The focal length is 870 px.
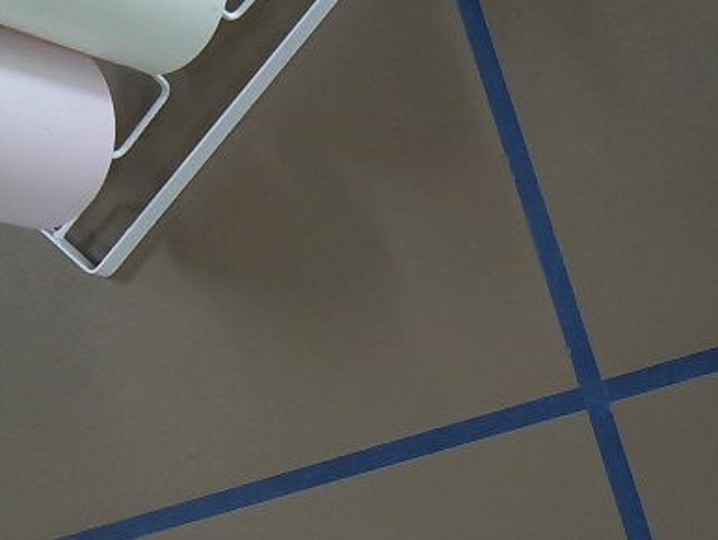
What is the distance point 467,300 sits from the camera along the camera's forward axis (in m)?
0.385

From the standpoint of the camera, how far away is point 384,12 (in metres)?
0.411

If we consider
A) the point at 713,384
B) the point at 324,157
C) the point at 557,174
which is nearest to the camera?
the point at 713,384

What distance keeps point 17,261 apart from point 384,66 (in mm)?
205

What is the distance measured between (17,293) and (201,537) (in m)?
0.153

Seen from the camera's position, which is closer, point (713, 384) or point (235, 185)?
point (713, 384)

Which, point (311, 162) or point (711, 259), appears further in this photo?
point (311, 162)

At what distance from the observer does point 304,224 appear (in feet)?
1.338

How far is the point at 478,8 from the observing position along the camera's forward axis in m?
0.401

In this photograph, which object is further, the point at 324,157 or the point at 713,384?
the point at 324,157

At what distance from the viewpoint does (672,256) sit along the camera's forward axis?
0.366 metres

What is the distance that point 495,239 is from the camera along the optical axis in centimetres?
38.5

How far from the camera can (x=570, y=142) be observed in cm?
38.3

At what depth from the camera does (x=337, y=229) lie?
40.4 centimetres

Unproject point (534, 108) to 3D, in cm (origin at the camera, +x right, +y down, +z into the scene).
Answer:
(7.9, -7.2, 38.9)

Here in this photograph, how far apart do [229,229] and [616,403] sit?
195 millimetres

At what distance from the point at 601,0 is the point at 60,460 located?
0.332 m

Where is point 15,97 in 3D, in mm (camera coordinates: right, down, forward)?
(-118, -59, 309)

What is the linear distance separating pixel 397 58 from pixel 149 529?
249 mm

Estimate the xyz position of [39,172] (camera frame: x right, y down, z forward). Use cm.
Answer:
(-11.5, -3.5, 32.4)

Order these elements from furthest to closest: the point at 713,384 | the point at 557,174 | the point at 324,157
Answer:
the point at 324,157 > the point at 557,174 > the point at 713,384

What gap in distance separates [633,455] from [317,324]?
15.2cm

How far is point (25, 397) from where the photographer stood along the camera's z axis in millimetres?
432
